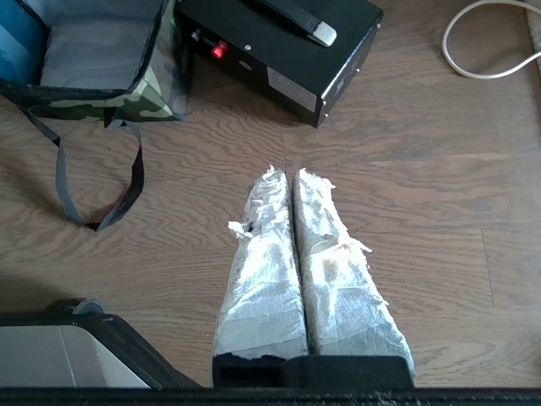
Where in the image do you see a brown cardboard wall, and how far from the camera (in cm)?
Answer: I don't see the brown cardboard wall anywhere in the frame.
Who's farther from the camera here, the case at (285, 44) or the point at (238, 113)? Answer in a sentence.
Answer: Seen from the camera, of the case at (285, 44) and the point at (238, 113) the further one is the point at (238, 113).
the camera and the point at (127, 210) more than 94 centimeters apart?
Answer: No
